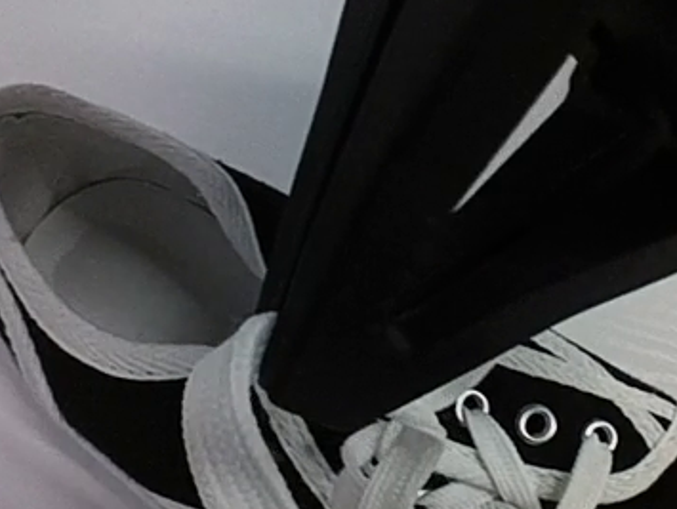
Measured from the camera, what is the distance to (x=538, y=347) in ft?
0.444

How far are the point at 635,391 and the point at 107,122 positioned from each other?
133 mm

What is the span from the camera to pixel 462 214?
8.7 centimetres

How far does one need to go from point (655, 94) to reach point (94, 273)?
0.147m

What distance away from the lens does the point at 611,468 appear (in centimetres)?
12.6

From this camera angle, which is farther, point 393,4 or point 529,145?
point 529,145

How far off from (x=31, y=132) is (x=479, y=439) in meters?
0.122

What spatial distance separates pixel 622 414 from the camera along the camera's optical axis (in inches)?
5.15

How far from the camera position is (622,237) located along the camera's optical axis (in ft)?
0.240

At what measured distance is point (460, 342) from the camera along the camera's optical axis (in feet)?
0.254

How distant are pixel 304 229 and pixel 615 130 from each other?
47 mm

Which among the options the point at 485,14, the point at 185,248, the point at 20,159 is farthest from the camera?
the point at 185,248

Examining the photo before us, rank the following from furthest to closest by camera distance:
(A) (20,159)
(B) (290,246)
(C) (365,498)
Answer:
1. (A) (20,159)
2. (C) (365,498)
3. (B) (290,246)

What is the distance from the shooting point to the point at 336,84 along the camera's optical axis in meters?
0.067

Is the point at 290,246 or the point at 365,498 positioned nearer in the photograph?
the point at 290,246

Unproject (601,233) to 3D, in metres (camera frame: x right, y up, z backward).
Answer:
(0.032, 0.002, -0.074)

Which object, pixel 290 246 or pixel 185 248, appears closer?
pixel 290 246

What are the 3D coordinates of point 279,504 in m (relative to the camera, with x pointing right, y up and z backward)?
(-0.008, -0.031, -0.077)

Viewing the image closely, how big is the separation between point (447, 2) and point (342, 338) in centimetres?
3.9

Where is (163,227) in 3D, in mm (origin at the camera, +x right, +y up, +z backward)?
(-48, 7, -174)

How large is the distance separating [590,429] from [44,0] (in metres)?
0.307

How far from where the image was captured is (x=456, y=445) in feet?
0.408

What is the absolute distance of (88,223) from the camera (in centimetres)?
17.6
